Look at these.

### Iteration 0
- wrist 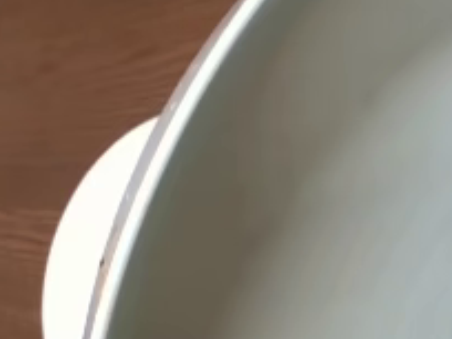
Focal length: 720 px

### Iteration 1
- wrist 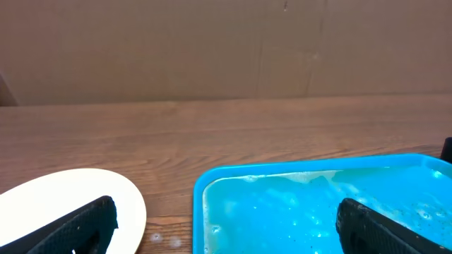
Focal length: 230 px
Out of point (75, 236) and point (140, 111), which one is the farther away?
Point (140, 111).
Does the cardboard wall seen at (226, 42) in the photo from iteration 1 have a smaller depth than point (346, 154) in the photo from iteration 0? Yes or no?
No.
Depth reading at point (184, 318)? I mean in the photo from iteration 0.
10.8 cm.
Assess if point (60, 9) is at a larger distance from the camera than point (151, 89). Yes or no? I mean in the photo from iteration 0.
Yes.
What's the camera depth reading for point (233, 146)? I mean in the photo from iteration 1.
43.0 cm.
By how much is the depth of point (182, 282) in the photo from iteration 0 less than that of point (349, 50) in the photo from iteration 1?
48.5 cm.
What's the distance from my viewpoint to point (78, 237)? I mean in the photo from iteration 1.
7.2 cm.
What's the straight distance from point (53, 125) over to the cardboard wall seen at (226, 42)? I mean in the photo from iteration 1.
42.9 cm.
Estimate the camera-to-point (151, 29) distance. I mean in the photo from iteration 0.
49.9 cm.
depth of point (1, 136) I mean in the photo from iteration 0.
56.5 cm.
